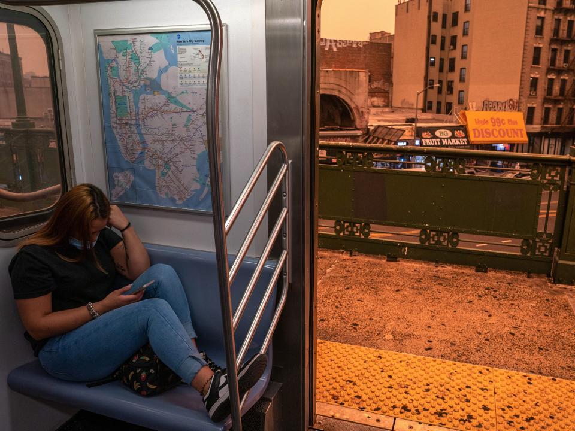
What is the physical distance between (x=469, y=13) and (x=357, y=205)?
137ft

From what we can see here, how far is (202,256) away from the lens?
2.73m

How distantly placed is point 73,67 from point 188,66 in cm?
84

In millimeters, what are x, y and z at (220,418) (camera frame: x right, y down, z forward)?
(-294, 884, 1996)

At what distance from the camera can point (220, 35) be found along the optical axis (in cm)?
146

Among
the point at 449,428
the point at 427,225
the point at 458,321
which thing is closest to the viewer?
the point at 449,428

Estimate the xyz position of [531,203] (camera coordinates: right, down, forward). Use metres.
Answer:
(2.76, -0.14, 5.19)

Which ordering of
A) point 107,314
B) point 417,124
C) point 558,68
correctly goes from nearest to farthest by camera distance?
point 107,314 < point 417,124 < point 558,68

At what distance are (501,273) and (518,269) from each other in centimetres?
19

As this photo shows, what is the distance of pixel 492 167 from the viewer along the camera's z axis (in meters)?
5.26

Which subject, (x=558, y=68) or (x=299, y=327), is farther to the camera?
(x=558, y=68)

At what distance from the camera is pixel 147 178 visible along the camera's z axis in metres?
2.90

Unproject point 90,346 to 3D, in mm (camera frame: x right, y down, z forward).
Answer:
(-982, 653, 2285)

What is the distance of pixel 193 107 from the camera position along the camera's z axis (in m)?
2.65

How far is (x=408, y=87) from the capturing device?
3722 cm

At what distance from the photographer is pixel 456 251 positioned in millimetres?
5605

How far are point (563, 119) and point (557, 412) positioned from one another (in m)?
50.0

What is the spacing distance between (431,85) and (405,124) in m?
6.46

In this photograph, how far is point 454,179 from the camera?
5.41m

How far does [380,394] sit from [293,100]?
2075mm

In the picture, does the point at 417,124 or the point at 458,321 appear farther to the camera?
the point at 417,124

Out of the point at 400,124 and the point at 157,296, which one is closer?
the point at 157,296

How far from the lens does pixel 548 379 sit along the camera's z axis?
334 cm
